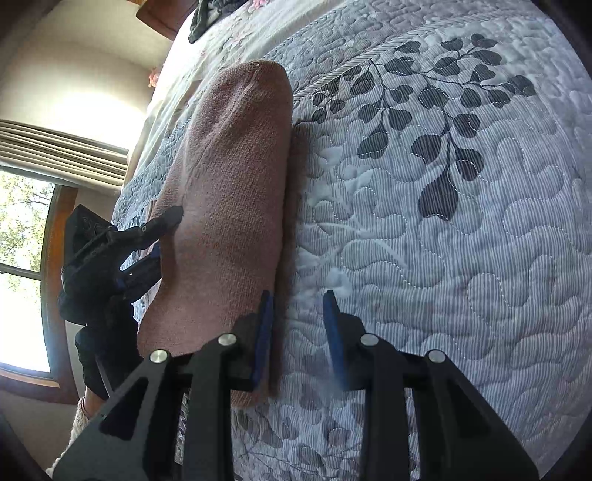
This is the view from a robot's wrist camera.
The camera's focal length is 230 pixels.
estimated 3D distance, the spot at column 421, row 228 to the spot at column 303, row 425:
15.6 centimetres
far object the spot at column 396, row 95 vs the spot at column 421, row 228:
The spot at column 396, row 95
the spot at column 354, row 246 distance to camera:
13.6 centimetres
